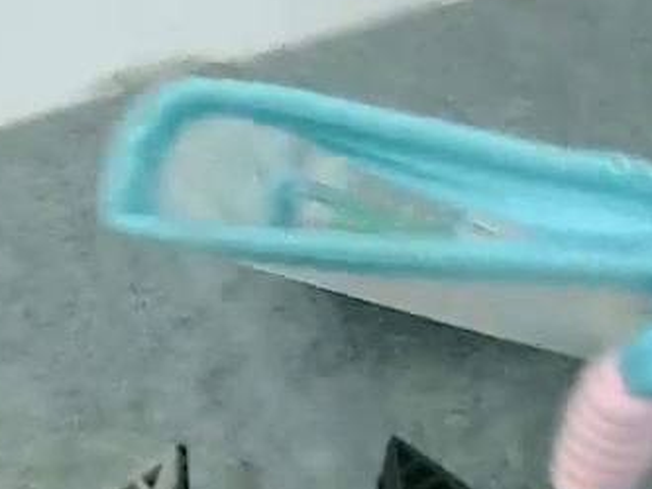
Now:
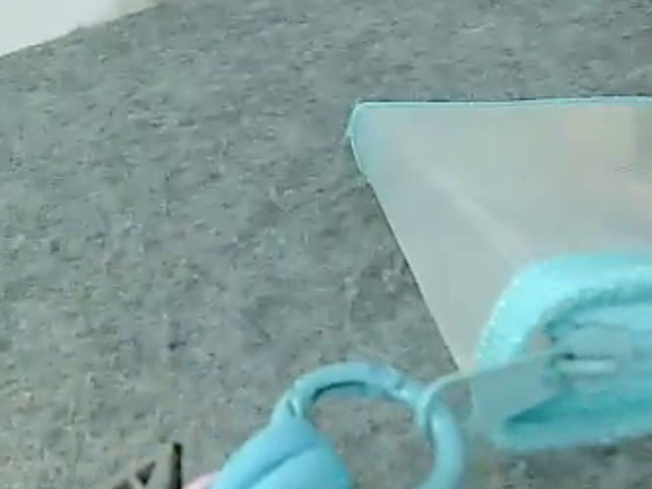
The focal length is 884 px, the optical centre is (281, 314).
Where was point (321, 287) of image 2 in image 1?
[269, 359]
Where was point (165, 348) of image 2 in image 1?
[125, 412]
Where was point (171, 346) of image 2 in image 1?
[131, 410]
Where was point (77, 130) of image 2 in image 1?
[49, 205]
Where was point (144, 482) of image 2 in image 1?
on the gripper
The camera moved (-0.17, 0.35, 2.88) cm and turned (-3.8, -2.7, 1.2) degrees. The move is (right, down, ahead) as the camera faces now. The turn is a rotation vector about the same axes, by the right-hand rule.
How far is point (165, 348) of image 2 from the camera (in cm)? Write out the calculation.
Match in image 1: (125, 412)
Lens distortion: small
Without the rotation = (125, 412) rotated by (3.8, 2.7, -1.2) degrees = (170, 355)
Disparity in y = 355 - 348 = 7 px, too small to triangulate
Depth by eye ≈ 27.9 cm
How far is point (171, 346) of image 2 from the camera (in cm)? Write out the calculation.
Match in image 1: (131, 410)
Lens distortion: small
Without the rotation = (131, 410) rotated by (3.8, 2.7, -1.2) degrees = (176, 353)
Disparity in y = 353 - 346 = 7 px, too small to triangulate
Depth by eye ≈ 28.0 cm
